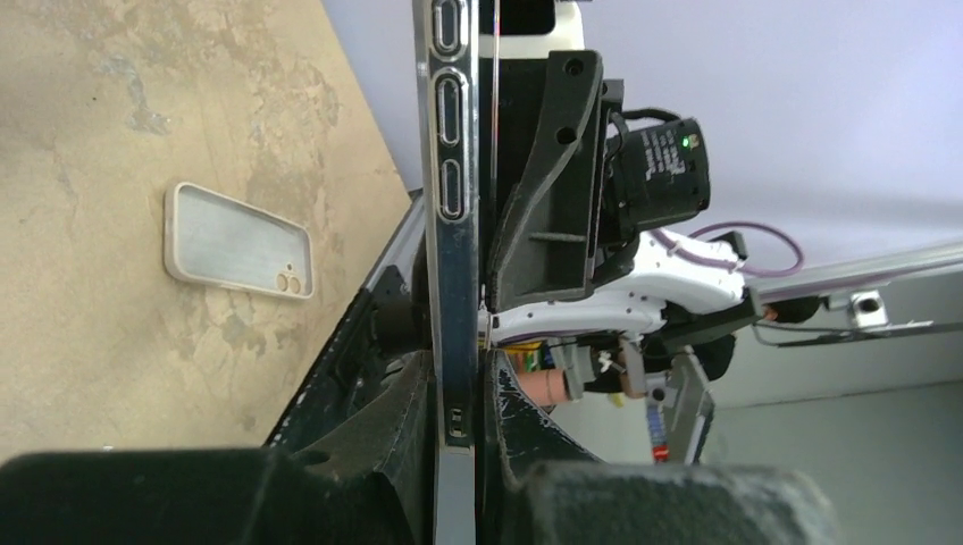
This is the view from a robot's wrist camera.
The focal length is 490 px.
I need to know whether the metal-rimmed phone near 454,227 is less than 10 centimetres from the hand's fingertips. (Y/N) Y.
